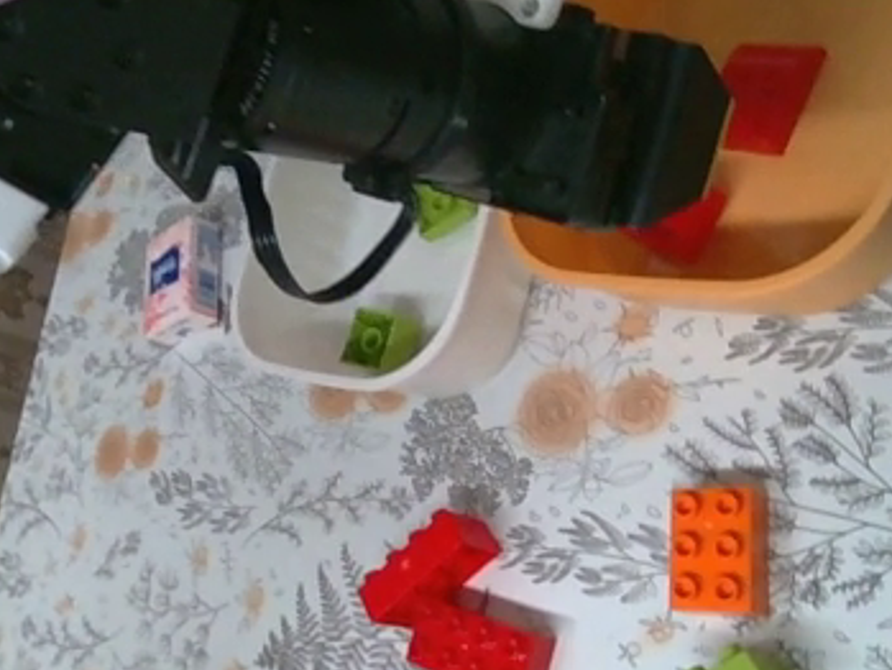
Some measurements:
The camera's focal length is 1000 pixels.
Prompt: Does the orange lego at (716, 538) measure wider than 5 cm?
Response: no

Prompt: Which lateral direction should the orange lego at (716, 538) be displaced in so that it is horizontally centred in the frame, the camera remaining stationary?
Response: left

